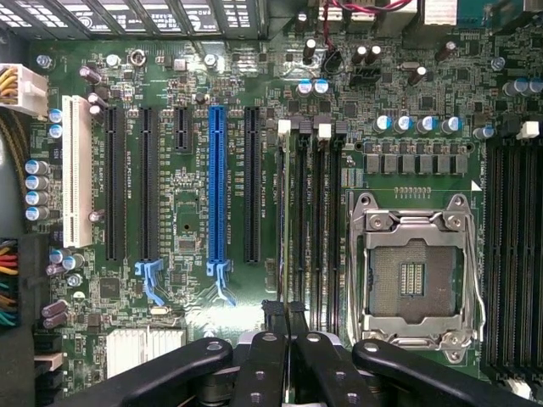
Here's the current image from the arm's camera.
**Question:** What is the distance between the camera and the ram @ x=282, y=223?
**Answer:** 19.9 cm.

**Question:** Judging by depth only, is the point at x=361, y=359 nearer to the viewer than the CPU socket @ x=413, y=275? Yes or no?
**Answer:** Yes.

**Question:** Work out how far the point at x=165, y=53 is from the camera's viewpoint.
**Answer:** 19.9 cm.

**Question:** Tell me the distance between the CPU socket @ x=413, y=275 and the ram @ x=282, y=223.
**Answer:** 8.4 cm.

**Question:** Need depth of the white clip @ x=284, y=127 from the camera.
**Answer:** 18.2 cm.

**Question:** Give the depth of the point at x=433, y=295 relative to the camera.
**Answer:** 19.8 cm.

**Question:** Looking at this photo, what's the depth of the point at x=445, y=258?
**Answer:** 19.8 cm.

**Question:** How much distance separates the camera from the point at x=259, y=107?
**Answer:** 19.9 cm.

